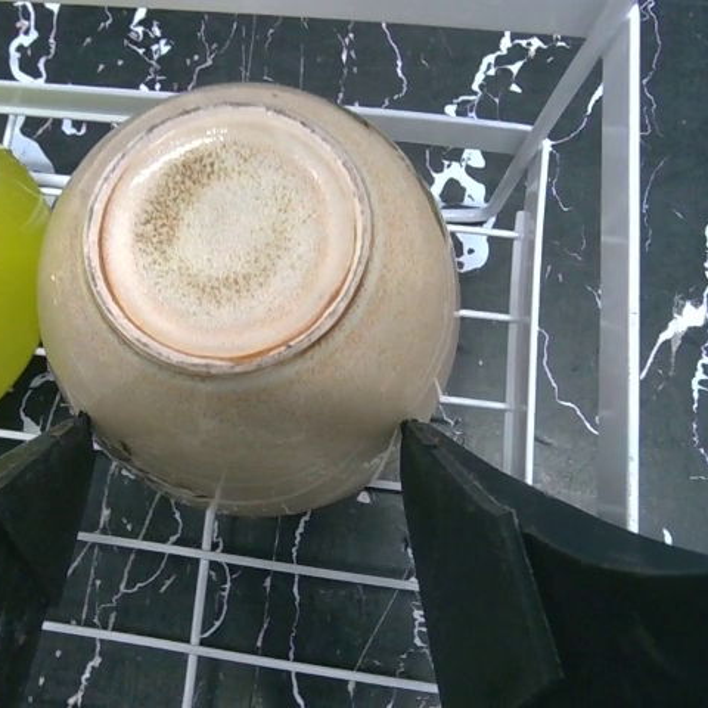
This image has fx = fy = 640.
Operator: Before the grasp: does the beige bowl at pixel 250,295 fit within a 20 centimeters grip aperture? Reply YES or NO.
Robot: YES
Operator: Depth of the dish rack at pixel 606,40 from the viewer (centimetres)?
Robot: Maybe 13.7 centimeters.
